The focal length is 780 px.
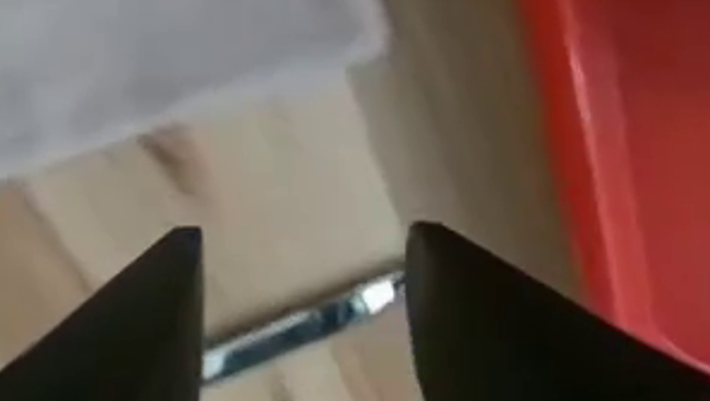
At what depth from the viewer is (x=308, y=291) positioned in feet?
0.757

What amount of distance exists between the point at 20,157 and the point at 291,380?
0.110 metres

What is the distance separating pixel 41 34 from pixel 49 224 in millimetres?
58

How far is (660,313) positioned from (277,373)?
113mm

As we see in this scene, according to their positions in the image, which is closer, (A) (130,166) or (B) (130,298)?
(B) (130,298)

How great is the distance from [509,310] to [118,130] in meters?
0.134

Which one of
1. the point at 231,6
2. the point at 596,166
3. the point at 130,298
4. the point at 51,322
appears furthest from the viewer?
the point at 51,322

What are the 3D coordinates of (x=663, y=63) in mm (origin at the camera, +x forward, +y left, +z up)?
(205, -75, 35)

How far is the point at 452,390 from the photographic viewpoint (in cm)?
9.1

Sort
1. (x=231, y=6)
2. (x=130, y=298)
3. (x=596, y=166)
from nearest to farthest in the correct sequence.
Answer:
(x=130, y=298)
(x=231, y=6)
(x=596, y=166)

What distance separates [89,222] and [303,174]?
0.198 feet

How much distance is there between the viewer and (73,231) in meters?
0.209

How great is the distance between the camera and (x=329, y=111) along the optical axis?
201 mm

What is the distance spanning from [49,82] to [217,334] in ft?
0.309

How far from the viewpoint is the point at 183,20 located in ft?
0.576

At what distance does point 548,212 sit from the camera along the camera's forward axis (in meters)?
0.227

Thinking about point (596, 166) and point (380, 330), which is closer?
point (596, 166)

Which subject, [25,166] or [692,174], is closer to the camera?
[25,166]

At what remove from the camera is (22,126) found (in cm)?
18.3

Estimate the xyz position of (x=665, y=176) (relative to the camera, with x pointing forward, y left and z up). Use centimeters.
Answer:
(22.4, -8.1, 0.7)

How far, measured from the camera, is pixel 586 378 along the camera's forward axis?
68mm

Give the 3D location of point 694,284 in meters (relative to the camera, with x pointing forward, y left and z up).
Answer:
(0.245, -0.095, -0.023)

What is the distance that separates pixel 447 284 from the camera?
0.089 metres
